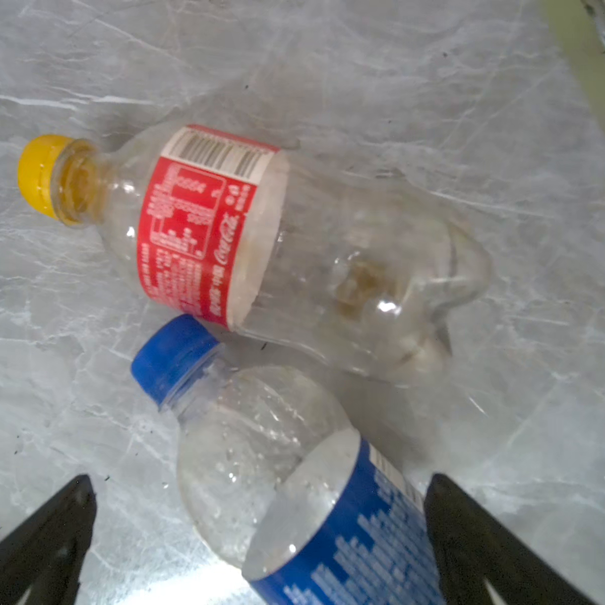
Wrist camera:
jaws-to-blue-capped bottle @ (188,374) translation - Left 23 mm, then up 16 mm, then forward 29 mm.
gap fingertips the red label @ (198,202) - 78 mm.
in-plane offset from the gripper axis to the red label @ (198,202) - Left 17 mm, then up 68 mm.
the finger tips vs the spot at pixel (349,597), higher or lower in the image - Higher.
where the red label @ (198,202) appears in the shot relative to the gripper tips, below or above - Above.
